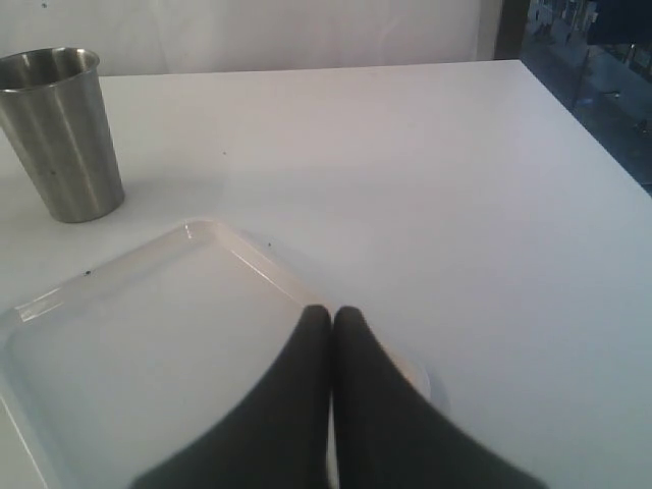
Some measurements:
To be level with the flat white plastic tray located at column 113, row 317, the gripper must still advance 19.9 centimetres.
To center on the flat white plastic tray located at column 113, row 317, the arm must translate left.
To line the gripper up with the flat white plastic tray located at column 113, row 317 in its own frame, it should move 14.2 centimetres to the left and 10.6 centimetres down.
